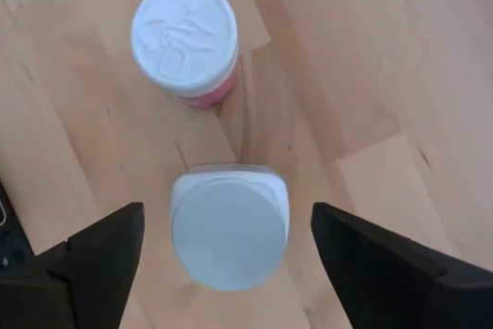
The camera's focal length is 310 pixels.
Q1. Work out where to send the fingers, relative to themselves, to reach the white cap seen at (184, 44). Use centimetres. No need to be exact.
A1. Left 2 cm, up 6 cm, forward 2 cm.

